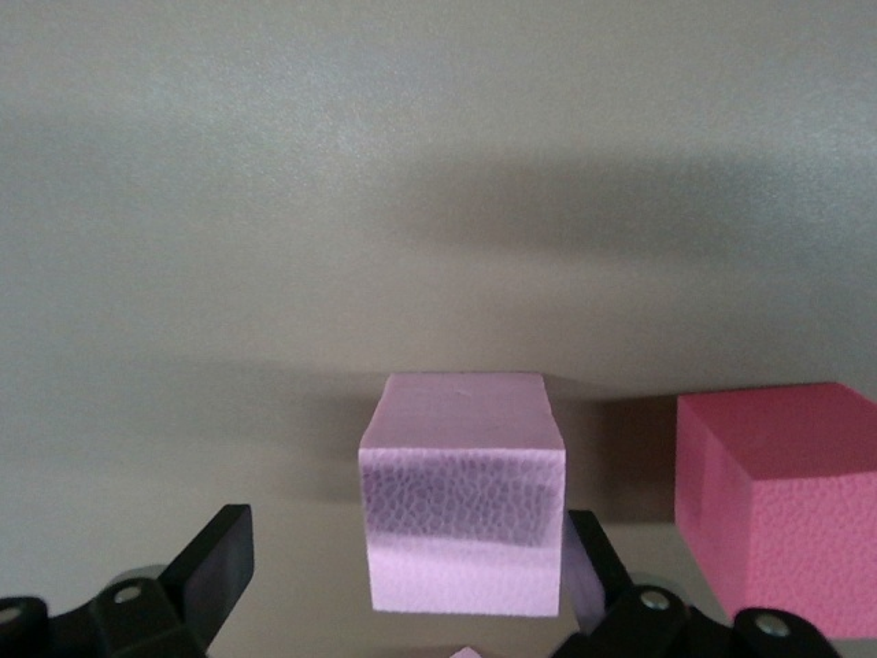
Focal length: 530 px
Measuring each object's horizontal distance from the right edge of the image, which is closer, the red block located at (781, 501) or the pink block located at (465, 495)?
the red block
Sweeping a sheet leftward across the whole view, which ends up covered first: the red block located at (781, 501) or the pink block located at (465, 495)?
the red block
